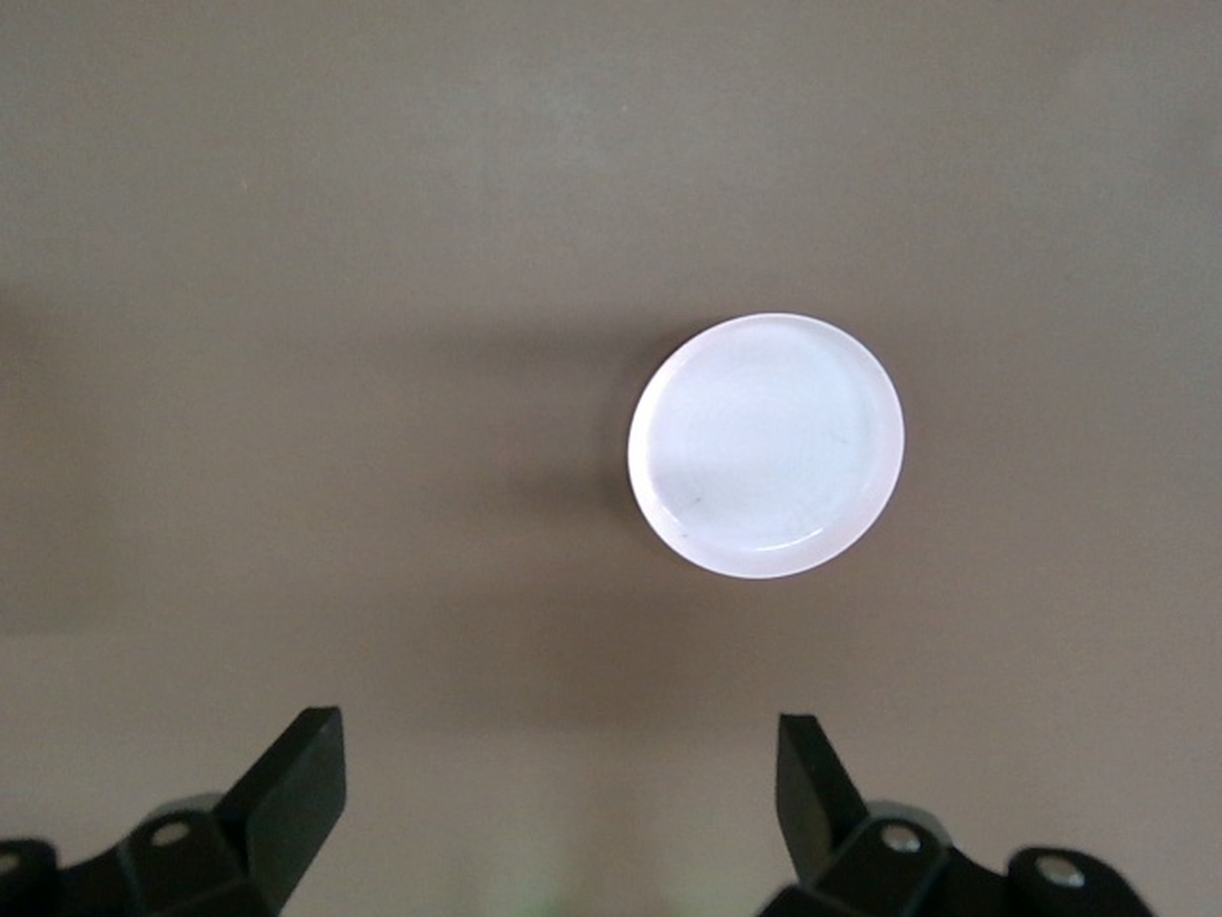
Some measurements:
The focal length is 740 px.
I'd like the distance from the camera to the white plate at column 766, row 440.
Around 51.1cm.
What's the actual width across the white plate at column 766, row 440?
roughly 18.4cm
